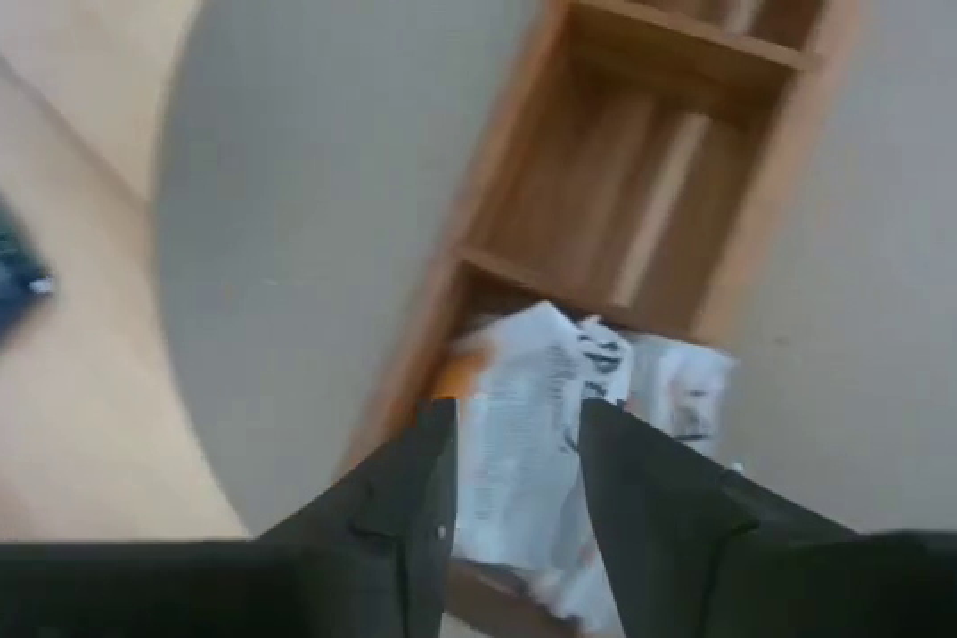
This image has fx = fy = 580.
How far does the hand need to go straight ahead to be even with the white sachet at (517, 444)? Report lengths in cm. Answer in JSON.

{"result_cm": 1.9}

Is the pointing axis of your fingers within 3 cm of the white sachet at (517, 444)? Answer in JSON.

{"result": true}

